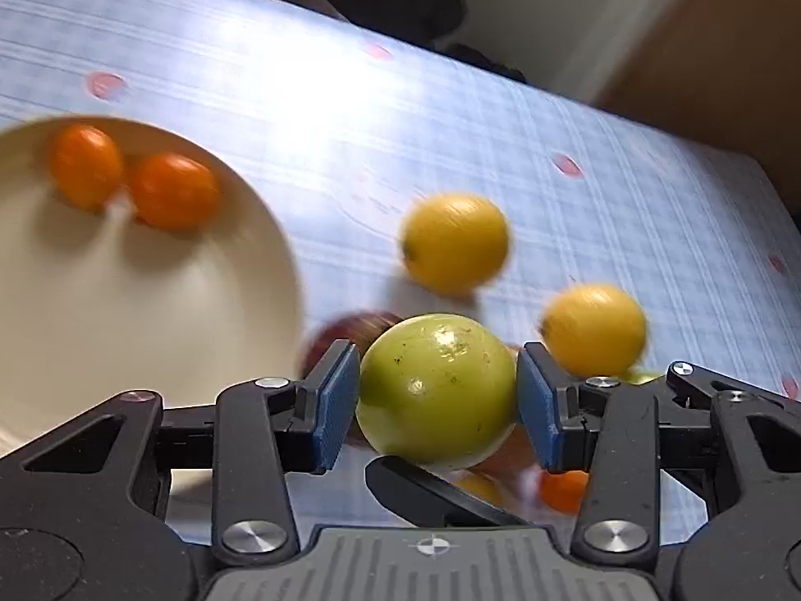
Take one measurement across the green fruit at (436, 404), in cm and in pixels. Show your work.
Physical size ~ 3.8 cm
Edge pixels: (430, 464), (445, 315)
Size in pixels = sqrt((445 - 430)**2 + (464 - 315)**2) = 150 px
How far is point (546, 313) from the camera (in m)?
0.332
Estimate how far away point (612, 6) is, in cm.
121.4
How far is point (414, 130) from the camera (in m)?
0.429
